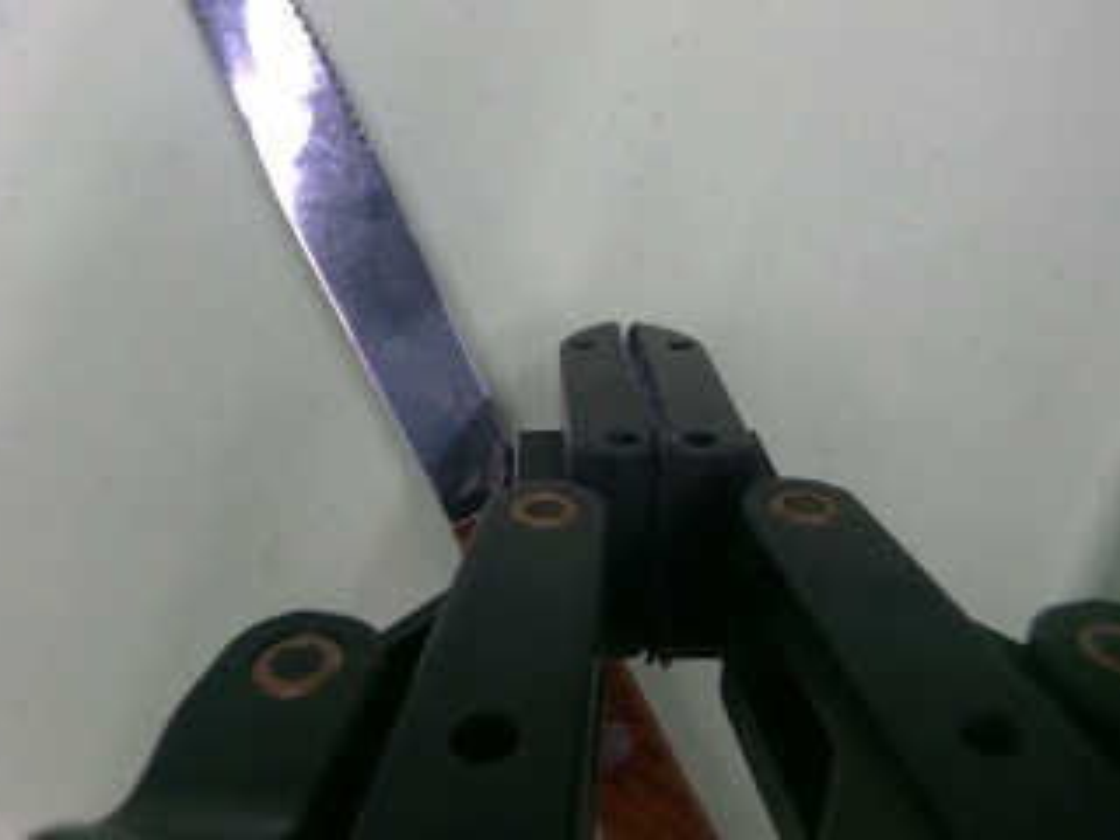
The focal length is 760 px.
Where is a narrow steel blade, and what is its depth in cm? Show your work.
Pixel: (323, 169)
Edges: (318, 265), (403, 225)
Span in pixels = sqrt((403 - 318)^2 + (265 - 225)^2) = 94 px
Real span ≈ 1.4 cm
Depth = focal length * real span / span in pixels = 760 * 1.4 / 94 = 11.3 cm
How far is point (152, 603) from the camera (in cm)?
10.7
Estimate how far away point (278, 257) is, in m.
0.109
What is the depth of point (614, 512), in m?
0.076
